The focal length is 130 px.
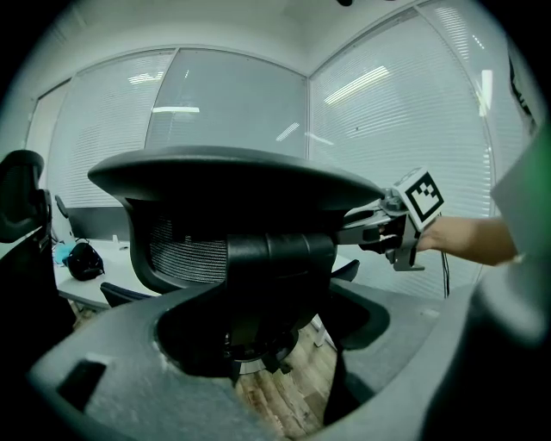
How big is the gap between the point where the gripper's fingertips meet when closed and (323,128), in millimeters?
1138

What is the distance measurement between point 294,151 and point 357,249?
0.884 meters

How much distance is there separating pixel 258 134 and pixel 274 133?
0.431 ft

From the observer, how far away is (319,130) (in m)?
0.904

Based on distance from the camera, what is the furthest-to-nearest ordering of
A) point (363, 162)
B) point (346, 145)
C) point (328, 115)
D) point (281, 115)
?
point (281, 115) > point (328, 115) > point (346, 145) > point (363, 162)

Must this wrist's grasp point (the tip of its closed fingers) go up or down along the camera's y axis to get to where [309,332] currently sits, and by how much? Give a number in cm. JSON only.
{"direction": "down", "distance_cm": 95.2}

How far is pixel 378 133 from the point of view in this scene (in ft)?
1.702

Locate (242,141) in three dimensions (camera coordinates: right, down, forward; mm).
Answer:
(-241, -552, 830)

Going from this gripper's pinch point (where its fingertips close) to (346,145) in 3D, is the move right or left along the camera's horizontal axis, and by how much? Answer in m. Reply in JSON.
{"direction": "right", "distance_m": 0.445}

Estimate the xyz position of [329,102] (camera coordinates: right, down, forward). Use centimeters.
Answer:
(41.3, -90.9, 77.1)

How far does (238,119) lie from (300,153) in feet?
1.840

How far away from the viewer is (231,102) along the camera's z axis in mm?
733

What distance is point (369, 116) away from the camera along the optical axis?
53.5cm

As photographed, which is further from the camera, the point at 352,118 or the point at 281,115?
the point at 281,115

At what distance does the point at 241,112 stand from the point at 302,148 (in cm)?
57.5

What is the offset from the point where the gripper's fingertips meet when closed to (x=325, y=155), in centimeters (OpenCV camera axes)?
(35.9, -53.5, 78.2)

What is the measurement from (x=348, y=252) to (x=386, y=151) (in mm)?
625

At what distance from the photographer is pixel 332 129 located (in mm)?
792

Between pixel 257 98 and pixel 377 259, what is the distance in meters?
1.375

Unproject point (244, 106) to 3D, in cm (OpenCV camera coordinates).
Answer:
(-24.1, -84.3, 77.6)

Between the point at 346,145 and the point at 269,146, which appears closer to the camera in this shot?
the point at 346,145

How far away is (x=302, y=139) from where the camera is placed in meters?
1.025

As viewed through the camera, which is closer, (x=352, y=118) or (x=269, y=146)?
(x=352, y=118)

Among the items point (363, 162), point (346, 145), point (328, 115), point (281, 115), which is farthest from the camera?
point (281, 115)

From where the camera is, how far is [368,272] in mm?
618

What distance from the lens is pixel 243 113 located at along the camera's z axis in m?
0.786

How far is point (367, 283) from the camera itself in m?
0.620
